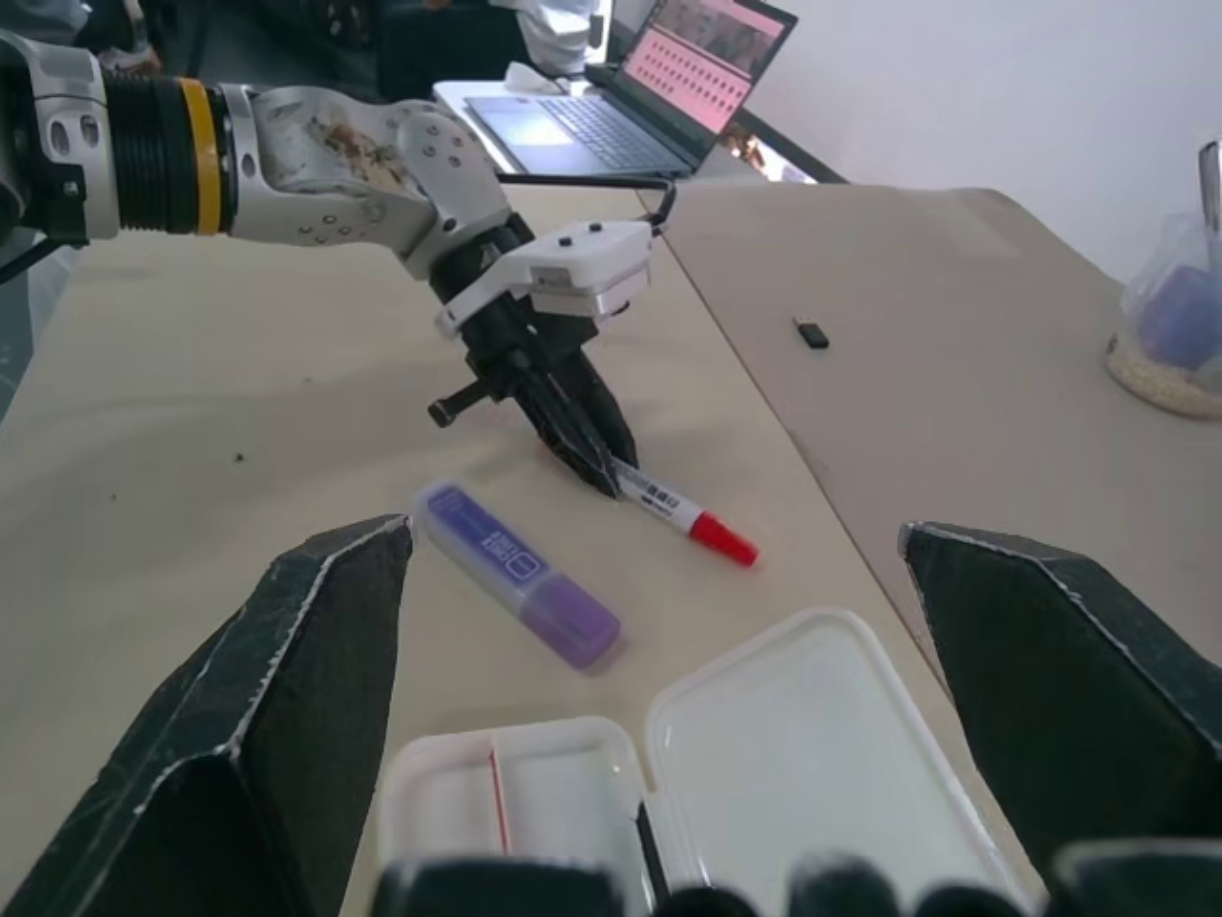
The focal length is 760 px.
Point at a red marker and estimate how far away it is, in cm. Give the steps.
Location: (694, 520)
Endpoints: (616, 472), (755, 560)
Apparent size = √((755 − 616)² + (560 − 472)²) = 165 px
Physical size ≈ 7.8 cm
Distance = focal length × physical size / apparent size = 760 × 7.8 / 165 = 35.9 cm
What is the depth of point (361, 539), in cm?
8.4
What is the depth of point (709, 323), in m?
0.505
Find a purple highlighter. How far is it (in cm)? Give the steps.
Location: (548, 602)
Endpoints: (492, 596), (532, 549)
Apparent size = √((532 − 492)² + (596 − 549)²) = 62 px
Physical size ≈ 2.5 cm
Distance = focal length × physical size / apparent size = 760 × 2.5 / 62 = 30.6 cm
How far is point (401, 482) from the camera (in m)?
0.359
